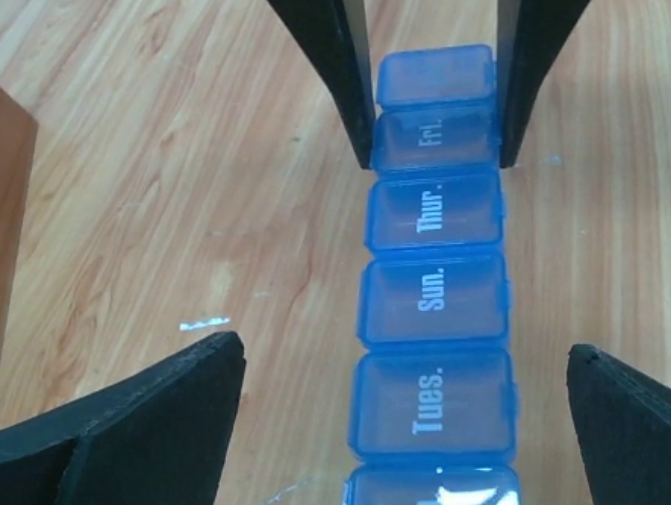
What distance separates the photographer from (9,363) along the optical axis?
0.311 meters

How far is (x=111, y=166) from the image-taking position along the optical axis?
0.368 meters

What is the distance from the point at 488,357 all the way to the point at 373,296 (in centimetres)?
3.5

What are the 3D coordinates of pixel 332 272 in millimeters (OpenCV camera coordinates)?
(-1, 9, 260)

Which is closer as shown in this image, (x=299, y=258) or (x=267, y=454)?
(x=267, y=454)

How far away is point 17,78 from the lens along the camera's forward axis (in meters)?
0.476

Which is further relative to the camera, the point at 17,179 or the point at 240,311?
the point at 17,179

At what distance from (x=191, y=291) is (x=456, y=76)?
0.162 meters

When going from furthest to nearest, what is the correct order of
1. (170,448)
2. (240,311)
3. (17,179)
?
(17,179) → (240,311) → (170,448)

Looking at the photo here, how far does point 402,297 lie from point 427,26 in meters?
0.220

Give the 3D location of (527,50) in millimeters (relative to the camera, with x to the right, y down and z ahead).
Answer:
(48, -51, 146)

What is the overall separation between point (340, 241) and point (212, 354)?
0.142 metres

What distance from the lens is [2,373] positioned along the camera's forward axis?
309 mm

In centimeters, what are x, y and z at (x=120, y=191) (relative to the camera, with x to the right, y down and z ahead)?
(-12.1, -3.4, 35.0)

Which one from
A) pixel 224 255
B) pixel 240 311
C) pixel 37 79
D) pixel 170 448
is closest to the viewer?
pixel 170 448

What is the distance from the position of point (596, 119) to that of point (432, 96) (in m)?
0.101

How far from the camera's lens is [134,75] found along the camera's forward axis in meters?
0.413

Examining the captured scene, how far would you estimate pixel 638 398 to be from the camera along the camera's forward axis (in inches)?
3.82

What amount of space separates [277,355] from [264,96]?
0.541 feet

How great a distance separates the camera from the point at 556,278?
0.711 feet

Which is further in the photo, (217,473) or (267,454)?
(267,454)

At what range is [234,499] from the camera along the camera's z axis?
8.75 inches

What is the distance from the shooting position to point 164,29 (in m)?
0.432
